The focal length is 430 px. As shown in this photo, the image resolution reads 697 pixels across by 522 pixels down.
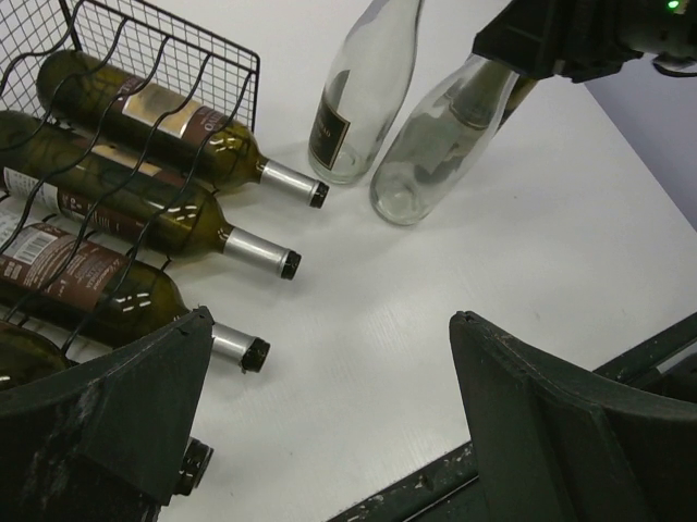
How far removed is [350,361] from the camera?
1.433 ft

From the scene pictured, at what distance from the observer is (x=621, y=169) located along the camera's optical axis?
705mm

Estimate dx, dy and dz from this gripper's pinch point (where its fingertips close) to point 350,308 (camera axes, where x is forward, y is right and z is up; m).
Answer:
(0.313, 0.005, -0.027)

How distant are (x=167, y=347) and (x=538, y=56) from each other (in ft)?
0.936

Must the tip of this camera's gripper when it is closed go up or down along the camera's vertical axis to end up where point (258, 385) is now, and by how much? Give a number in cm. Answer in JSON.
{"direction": "down", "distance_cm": 9.4}

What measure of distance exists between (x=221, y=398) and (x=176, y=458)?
0.931 feet

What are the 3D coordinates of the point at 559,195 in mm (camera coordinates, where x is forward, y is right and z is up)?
(633, 310, 106)

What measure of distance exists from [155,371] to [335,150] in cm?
39.6

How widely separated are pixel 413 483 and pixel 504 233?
1.100 ft

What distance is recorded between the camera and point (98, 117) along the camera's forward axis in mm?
405

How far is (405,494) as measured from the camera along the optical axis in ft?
1.310

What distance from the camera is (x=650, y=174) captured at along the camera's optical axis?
72.3 centimetres

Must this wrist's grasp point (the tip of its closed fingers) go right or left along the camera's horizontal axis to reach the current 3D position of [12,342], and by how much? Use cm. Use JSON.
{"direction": "left", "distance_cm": 17.2}

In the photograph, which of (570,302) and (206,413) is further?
(570,302)

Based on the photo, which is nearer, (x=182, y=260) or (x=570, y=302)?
(x=182, y=260)

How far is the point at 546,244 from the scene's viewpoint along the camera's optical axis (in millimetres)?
583

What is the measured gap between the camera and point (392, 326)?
46.7cm

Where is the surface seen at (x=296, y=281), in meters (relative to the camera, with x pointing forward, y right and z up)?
(0.459, -0.059, -0.016)

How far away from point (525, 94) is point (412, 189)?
149mm

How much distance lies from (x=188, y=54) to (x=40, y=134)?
25.2 cm

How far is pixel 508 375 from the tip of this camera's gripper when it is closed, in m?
0.068

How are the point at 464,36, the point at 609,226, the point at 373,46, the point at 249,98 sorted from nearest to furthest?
1. the point at 373,46
2. the point at 249,98
3. the point at 609,226
4. the point at 464,36

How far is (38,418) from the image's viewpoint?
0.224 feet

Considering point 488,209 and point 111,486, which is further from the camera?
point 488,209

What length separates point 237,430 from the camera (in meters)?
0.380

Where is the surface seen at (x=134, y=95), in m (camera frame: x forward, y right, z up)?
(0.403, -0.207, 0.163)

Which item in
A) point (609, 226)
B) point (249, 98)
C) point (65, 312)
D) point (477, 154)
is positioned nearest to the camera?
point (65, 312)
